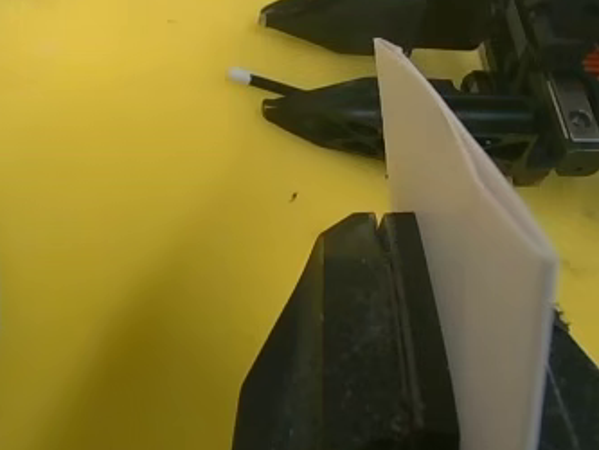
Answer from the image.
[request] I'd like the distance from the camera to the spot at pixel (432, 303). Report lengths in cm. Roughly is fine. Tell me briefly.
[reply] The camera is 7cm from the spot at pixel (432, 303).
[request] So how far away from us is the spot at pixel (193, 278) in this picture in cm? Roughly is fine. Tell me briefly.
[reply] Roughly 16cm.
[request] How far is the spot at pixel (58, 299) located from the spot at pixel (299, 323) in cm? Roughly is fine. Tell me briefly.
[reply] Looks like 9cm.
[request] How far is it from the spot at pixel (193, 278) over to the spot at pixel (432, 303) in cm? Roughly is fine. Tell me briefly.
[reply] approx 10cm
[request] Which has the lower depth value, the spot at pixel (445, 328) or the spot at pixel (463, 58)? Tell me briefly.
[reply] The spot at pixel (445, 328), by the look of it.
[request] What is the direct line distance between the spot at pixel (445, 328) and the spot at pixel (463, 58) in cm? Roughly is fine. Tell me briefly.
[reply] ~20cm
